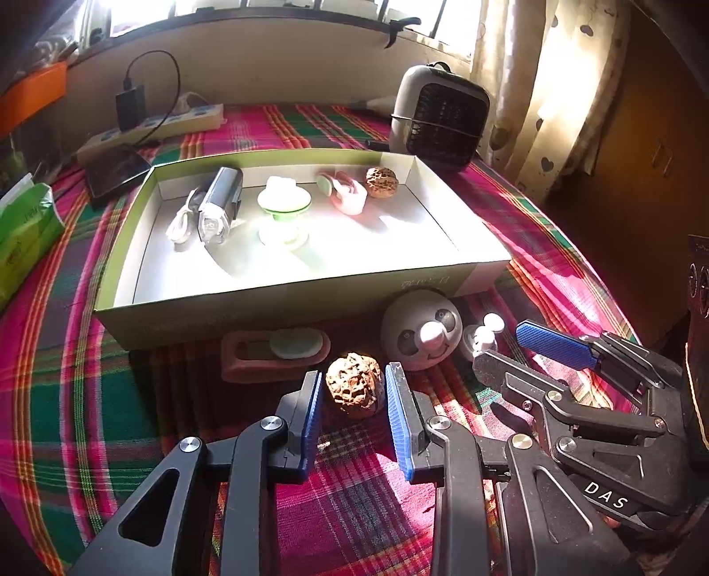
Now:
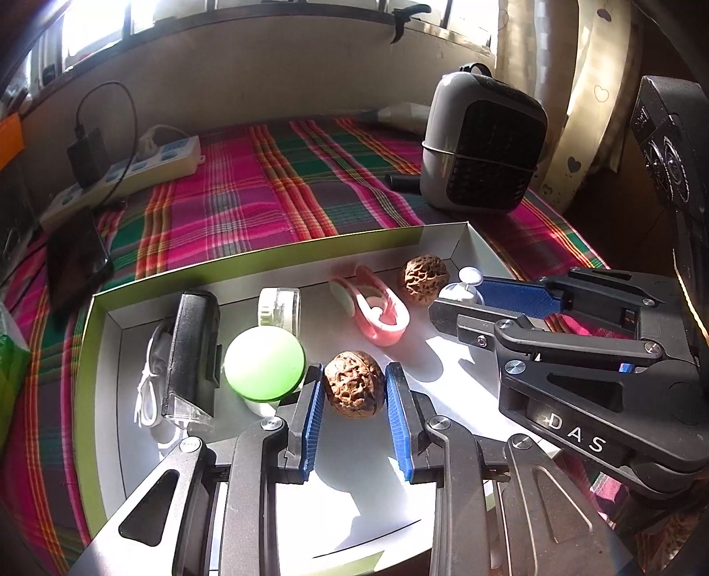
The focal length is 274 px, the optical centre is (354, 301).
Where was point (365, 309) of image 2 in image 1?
[338, 189]
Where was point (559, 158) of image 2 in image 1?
[533, 158]
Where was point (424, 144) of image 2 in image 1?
[392, 115]
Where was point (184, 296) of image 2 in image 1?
[223, 168]
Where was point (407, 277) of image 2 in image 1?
[367, 177]
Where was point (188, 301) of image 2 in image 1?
[226, 169]
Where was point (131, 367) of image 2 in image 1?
[166, 218]
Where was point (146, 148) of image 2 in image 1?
[181, 107]
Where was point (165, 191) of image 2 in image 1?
[196, 137]
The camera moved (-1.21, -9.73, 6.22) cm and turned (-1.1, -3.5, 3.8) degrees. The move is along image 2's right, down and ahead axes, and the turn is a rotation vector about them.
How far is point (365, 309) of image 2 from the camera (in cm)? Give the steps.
Same point in image 1: (338, 189)
Lens distortion: too large to triangulate
Depth ≈ 13.9 cm
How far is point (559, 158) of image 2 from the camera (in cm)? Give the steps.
Same point in image 1: (533, 158)
Lens distortion: too large to triangulate
Depth ≈ 54.5 cm
